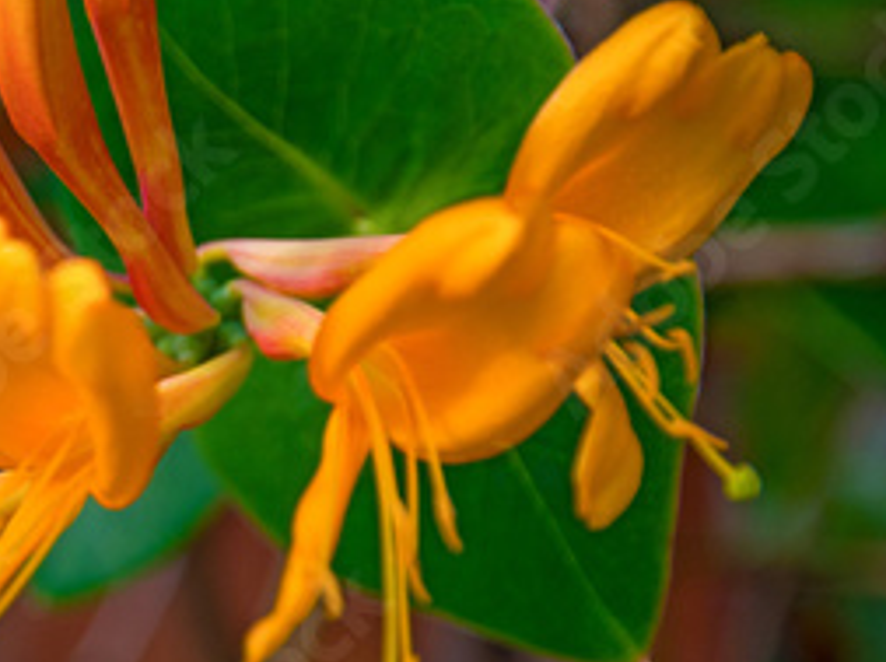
From where the picture was taken, the flower cluster at pixel (47, 345) is about 118 mm away.
The photo places the curved petal at pixel (478, 323) at a depth of 120 mm.
In reality, the curved petal at pixel (478, 323) is 11 mm wide.
